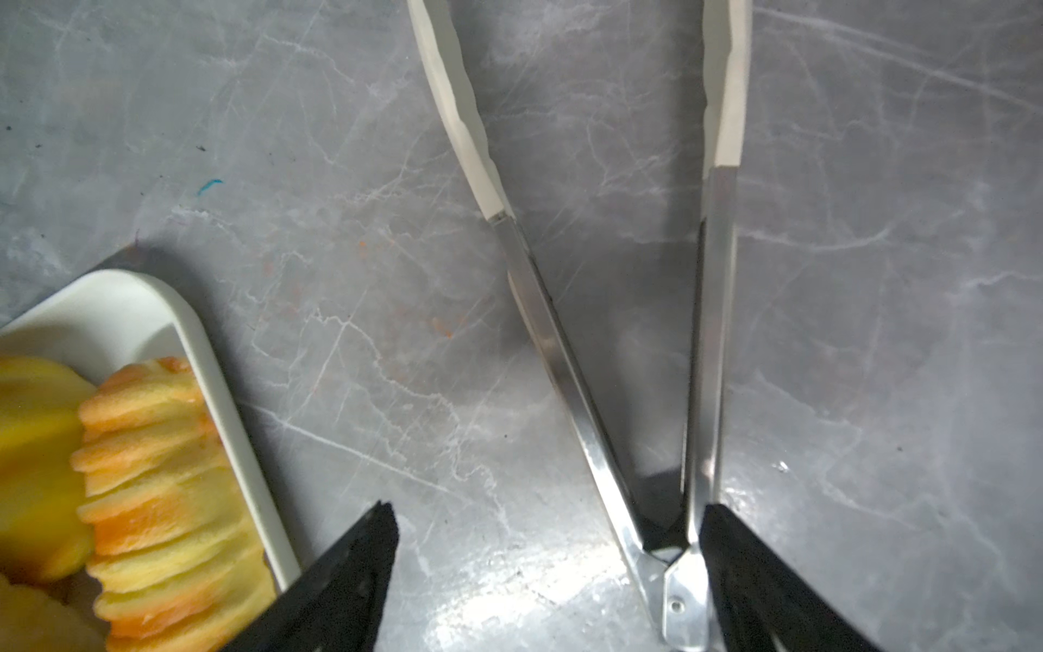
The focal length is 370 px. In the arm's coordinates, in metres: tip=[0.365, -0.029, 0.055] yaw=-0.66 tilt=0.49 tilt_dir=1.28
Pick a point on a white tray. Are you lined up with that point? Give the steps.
White tray: at (117, 320)
Spot straight below the gripper: (563, 459)
Offset right in the image ≈ -0.192 m
Offset up in the image ≈ 0.047 m
Image right, in the arm's axes = (cos(yaw), sin(yaw)) = (cos(-0.66), sin(-0.66)) = (0.790, -0.613)
Image up, in the arm's axes = (-sin(yaw), cos(yaw)) = (0.613, 0.790)
Move = offset right × image right + offset up × image up = -0.192 × (0.790, -0.613) + 0.047 × (0.613, 0.790) = (-0.123, 0.155) m
Target = tip + move = (0.365, -0.029) + (-0.123, 0.155) = (0.242, 0.126) m
Length of the move = √((-0.123)² + 0.155²) = 0.198 m
Lined up (within 0.02 m)? 0.198 ≥ 0.02, so no
